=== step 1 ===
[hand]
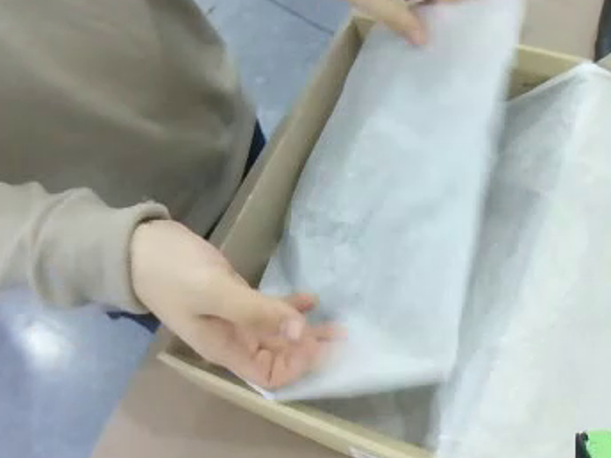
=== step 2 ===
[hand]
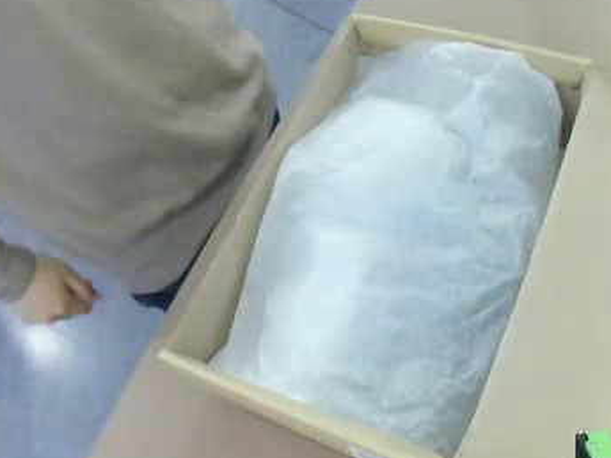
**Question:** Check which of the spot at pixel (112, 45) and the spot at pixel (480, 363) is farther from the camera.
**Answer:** The spot at pixel (112, 45)

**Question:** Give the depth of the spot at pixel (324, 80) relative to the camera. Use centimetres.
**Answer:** 52.1 cm

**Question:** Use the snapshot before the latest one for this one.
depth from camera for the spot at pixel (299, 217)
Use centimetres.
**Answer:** 51.0 cm

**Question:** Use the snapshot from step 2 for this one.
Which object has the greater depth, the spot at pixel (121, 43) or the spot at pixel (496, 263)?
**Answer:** The spot at pixel (121, 43)

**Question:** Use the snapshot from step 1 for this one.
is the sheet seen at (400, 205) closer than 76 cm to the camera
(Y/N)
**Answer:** Y

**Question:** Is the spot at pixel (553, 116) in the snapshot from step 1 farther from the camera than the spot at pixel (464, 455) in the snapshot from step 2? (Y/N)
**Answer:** Y

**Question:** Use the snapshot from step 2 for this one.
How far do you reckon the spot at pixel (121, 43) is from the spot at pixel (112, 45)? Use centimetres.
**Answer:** 0.9 cm

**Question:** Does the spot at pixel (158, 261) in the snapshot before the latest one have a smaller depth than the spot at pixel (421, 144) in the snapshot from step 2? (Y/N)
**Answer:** Y

